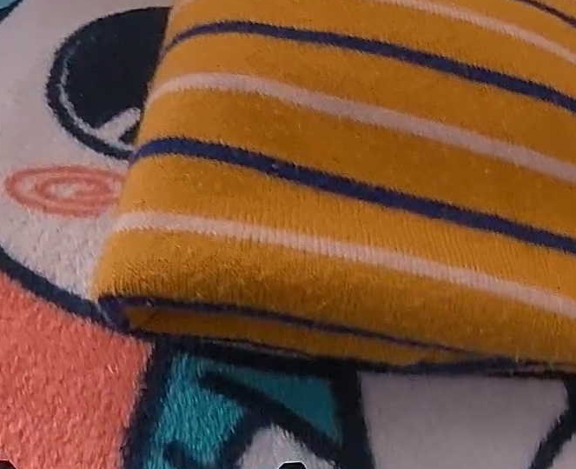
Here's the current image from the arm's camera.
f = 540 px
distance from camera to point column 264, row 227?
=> roughly 0.123 m
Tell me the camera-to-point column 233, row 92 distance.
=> roughly 0.135 m
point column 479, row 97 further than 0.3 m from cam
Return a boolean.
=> false
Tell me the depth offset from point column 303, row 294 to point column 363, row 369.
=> roughly 0.032 m
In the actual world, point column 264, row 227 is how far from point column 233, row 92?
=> roughly 0.038 m
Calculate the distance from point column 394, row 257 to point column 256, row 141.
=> roughly 0.044 m
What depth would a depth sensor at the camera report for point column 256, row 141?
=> roughly 0.133 m
